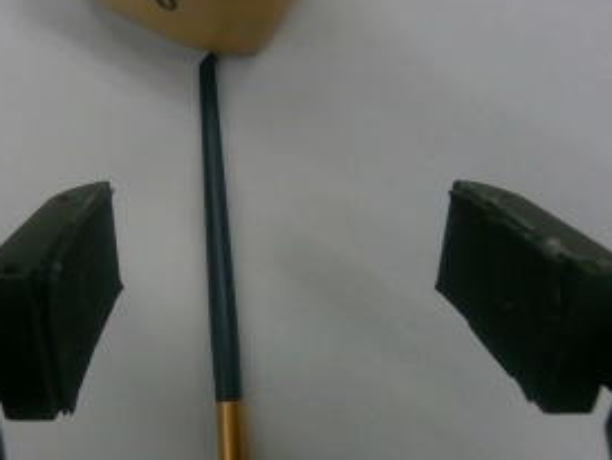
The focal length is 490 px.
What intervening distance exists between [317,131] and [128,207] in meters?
0.065

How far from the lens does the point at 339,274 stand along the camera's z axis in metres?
0.151

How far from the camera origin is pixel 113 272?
97mm

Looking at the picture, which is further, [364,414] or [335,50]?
[335,50]

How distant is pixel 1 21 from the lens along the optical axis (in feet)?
0.516

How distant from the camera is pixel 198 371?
0.141m

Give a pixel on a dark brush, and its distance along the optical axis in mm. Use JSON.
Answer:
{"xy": [218, 236], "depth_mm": 148}

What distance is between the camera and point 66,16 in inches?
6.30

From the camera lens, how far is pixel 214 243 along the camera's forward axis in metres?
0.148

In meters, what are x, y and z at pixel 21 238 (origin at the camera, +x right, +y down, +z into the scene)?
(-0.046, 0.001, 0.073)

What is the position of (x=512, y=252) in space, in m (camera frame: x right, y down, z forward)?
(0.034, 0.004, 0.085)

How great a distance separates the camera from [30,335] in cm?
6.6

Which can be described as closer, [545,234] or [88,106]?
[545,234]

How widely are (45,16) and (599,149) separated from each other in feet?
0.623

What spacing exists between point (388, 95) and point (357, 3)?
0.119ft

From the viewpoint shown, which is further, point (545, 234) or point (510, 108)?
point (510, 108)

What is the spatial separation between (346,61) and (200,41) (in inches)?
1.94

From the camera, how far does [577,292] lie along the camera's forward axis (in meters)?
0.074
